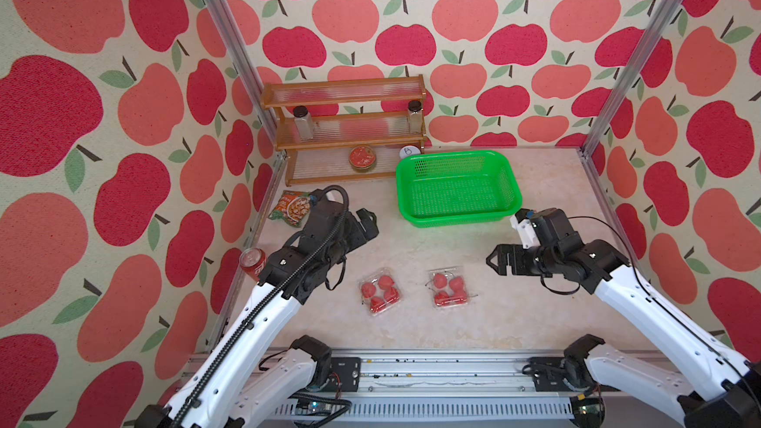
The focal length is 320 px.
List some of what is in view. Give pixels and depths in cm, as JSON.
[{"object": "green plastic basket", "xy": [435, 190], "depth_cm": 111.0}, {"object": "wooden shelf rack", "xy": [332, 131], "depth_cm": 116.8}, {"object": "left spice jar", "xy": [303, 121], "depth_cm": 98.9}, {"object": "spice jar on shelf", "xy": [415, 118], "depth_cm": 101.8}, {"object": "red gold round tin", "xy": [362, 157], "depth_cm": 114.8}]
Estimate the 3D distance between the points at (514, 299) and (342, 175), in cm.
69.1
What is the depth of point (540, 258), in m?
0.645
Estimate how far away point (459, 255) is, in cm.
95.7
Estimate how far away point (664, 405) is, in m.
0.497
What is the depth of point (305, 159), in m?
1.201
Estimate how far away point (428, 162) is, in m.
1.097
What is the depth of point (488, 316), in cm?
84.6
